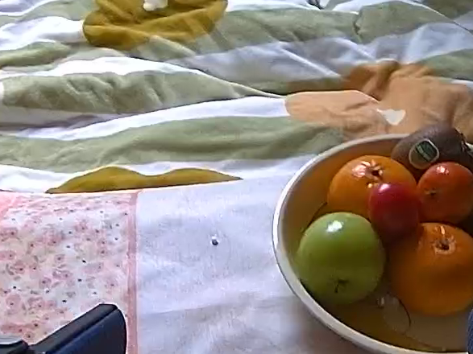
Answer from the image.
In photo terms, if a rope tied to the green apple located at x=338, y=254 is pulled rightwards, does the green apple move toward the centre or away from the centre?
away from the centre
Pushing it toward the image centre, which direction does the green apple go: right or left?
left
